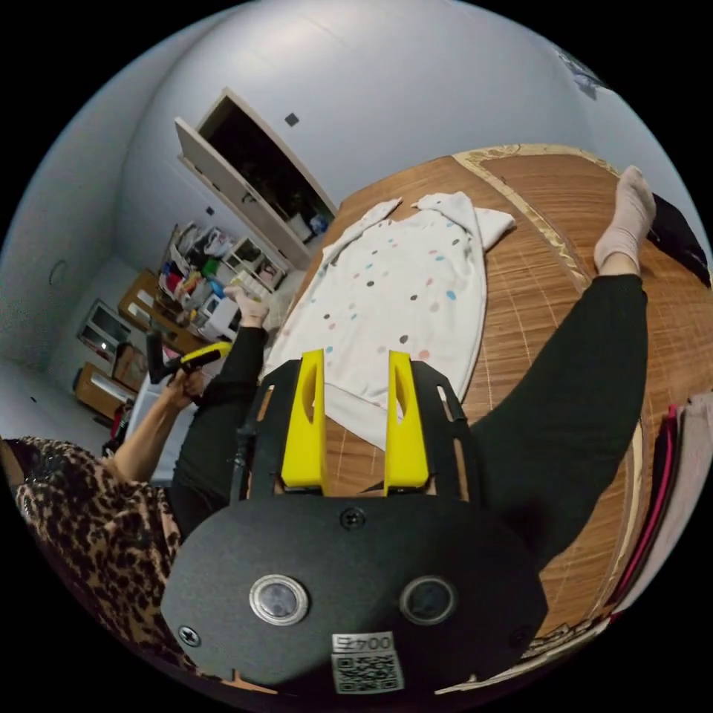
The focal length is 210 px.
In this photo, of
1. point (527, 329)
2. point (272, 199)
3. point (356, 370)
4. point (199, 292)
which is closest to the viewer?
point (527, 329)

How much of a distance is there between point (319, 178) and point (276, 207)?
1753mm

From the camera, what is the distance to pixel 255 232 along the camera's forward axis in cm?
234.1

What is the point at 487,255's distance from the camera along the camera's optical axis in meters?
0.438

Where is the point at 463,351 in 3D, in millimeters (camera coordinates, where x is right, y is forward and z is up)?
(195, 364, 20)

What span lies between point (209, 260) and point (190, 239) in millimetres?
444

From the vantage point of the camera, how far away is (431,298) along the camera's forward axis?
0.463m

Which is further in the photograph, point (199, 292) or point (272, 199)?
point (272, 199)

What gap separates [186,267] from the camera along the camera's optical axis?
2.154 metres

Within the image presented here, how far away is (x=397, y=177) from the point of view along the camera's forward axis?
3.723 ft

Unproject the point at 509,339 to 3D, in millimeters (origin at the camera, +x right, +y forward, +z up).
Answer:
(278, 326, 41)

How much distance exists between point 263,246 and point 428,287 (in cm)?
295.4

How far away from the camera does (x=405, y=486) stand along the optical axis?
0.062 meters

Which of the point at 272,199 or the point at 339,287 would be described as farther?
the point at 272,199

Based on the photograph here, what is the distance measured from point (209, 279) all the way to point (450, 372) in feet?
10.350

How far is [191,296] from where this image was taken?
2.149 meters

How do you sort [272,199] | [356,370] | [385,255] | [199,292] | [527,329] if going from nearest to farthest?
[527,329] < [356,370] < [385,255] < [199,292] < [272,199]

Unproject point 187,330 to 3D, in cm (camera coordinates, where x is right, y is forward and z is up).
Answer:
(-319.8, 308.8, 59.6)

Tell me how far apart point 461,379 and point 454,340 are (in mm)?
86

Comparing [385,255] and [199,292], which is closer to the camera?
[385,255]

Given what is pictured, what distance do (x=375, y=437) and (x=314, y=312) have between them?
485 mm

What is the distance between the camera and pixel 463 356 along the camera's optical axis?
0.359 meters

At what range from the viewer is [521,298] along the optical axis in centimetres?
34.3
